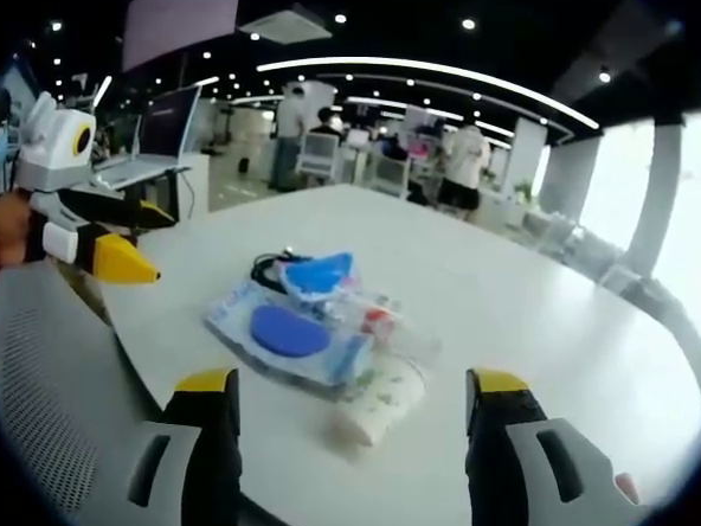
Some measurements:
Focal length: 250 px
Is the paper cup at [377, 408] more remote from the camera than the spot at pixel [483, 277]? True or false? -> False
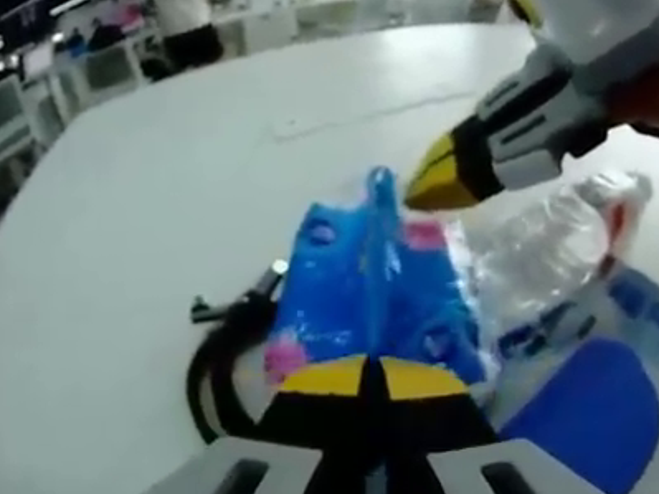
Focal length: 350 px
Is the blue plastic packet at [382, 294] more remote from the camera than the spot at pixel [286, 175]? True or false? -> False
